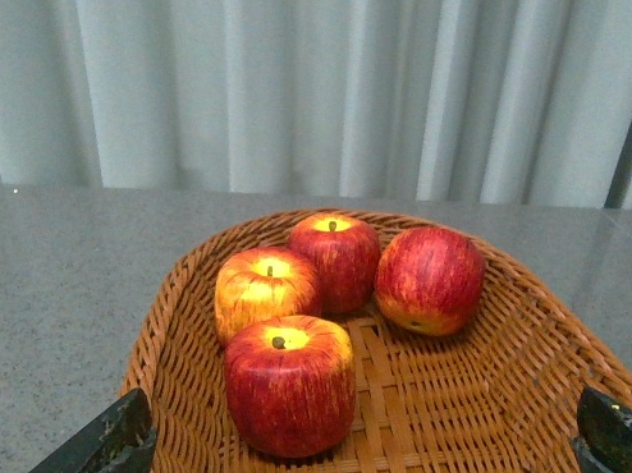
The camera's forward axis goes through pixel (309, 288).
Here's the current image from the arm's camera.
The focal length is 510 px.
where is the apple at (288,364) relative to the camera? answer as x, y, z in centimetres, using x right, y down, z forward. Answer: (-1.0, 3.5, 23.6)
